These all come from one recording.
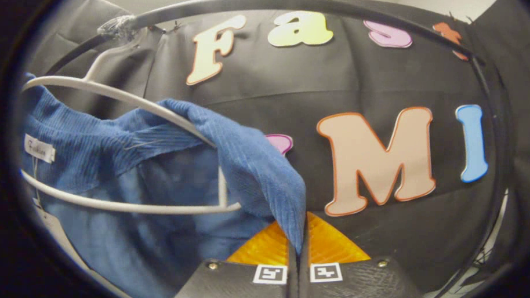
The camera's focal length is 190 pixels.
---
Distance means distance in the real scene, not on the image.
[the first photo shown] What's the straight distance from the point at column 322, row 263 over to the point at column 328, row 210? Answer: approx. 0.418 metres
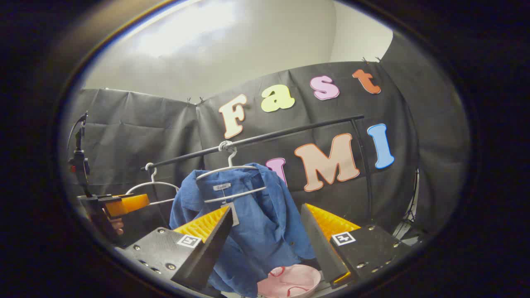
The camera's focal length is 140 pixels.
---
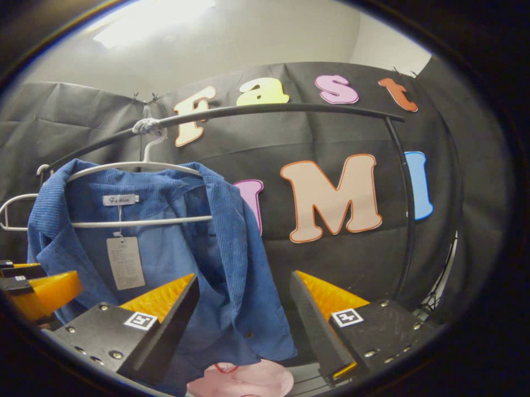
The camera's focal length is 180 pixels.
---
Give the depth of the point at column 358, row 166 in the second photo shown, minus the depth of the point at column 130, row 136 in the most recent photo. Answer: 0.422 metres
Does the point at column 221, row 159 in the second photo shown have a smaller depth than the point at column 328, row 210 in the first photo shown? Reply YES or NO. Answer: NO
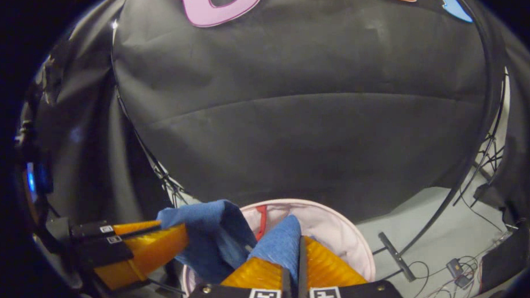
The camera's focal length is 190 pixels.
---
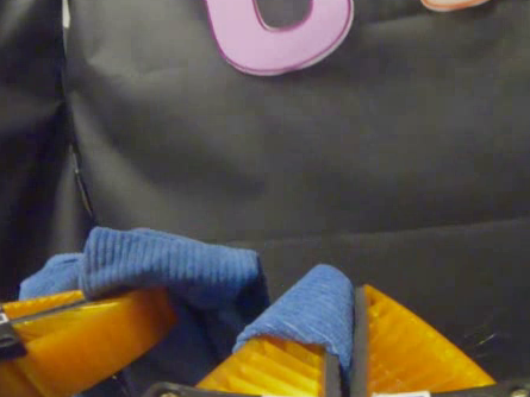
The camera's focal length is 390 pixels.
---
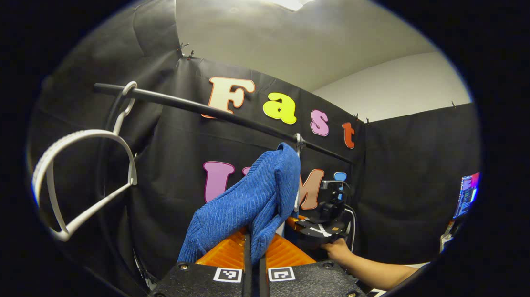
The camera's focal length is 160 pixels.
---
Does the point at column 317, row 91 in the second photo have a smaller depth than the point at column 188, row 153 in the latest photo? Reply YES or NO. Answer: NO
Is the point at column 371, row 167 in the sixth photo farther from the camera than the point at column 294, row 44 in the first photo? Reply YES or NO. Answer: YES
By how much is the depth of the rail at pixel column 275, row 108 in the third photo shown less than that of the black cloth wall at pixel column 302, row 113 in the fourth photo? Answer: 0.214 metres
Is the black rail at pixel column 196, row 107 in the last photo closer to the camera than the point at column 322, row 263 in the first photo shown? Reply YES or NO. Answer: NO
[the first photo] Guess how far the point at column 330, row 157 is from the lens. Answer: approx. 0.455 metres
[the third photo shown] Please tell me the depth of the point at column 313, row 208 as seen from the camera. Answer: approx. 0.580 metres
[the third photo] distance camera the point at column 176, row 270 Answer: approx. 0.218 metres
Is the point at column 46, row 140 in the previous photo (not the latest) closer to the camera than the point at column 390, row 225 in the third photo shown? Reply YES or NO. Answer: NO
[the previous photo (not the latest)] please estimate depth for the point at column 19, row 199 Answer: approx. 0.600 metres
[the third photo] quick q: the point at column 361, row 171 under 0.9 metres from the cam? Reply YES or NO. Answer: YES
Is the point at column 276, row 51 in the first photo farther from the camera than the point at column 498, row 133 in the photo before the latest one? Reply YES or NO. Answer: YES
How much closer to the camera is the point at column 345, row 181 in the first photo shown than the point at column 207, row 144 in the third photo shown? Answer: 0.258 metres
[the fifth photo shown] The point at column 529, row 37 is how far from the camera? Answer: approx. 0.389 metres
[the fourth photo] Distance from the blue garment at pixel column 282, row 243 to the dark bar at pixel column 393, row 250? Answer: approx. 0.945 metres
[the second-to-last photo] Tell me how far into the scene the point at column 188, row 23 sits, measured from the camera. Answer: approx. 0.603 metres
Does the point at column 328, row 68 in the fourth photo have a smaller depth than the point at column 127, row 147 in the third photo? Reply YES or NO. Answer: YES
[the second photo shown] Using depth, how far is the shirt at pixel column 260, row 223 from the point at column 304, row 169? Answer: approx. 0.458 metres
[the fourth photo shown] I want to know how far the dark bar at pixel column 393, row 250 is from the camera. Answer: approx. 0.623 metres
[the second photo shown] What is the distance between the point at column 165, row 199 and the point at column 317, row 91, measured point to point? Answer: approx. 1.355 metres
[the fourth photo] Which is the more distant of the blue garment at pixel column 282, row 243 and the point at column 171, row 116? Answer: the point at column 171, row 116
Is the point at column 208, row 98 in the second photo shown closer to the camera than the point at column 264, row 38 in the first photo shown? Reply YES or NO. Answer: NO
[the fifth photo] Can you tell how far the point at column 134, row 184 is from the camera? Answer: approx. 0.670 metres
